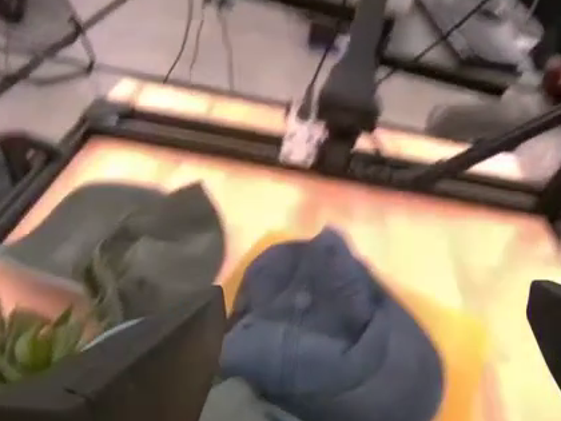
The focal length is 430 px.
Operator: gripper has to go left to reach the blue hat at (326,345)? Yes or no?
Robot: yes
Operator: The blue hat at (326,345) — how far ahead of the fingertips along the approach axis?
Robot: about 7.3 inches
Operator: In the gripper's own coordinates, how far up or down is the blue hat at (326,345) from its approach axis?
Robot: down by 5.8 inches
